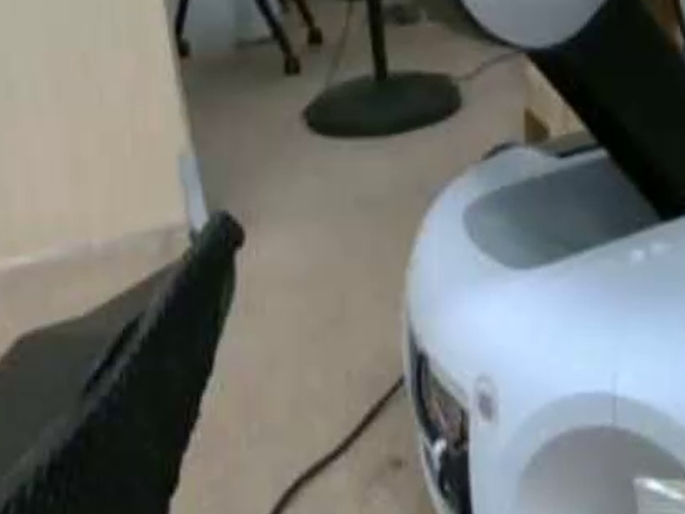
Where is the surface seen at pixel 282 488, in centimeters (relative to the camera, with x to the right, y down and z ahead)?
(-6.0, 18.9, 91.0)

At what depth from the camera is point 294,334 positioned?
1.19 meters

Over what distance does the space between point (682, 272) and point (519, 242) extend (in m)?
0.15

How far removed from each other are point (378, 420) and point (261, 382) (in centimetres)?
18.8

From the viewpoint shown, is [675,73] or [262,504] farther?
[262,504]

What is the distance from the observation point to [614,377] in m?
0.54

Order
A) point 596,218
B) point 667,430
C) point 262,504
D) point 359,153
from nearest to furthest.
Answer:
point 667,430 → point 596,218 → point 262,504 → point 359,153

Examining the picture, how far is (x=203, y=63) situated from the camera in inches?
110.08

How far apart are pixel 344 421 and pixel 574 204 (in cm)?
37.8

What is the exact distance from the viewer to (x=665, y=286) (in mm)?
573

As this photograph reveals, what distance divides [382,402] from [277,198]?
0.70 m

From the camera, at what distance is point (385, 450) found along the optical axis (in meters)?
0.93

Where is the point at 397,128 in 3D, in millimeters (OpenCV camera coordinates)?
(132, -222, 1893)

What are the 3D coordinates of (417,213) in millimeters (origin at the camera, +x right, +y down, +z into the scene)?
(140, -60, 1483)

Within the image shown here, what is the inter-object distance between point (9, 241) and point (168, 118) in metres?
0.32

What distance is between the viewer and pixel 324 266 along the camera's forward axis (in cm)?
136.6

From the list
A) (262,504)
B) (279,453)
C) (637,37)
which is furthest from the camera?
(279,453)

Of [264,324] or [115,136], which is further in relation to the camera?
[115,136]

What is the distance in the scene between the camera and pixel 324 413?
3.311 ft

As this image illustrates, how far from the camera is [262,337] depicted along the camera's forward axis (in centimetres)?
119.7

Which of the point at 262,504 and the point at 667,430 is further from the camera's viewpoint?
the point at 262,504

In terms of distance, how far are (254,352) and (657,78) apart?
0.69 m

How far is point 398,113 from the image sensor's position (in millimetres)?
1910
